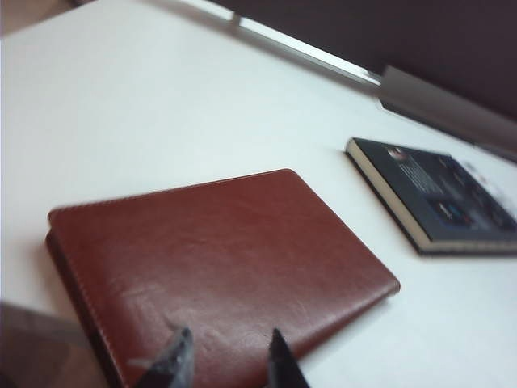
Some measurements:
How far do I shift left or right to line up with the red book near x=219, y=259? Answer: left by 2.3 centimeters
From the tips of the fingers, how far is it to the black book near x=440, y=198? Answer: approx. 40.9 centimeters
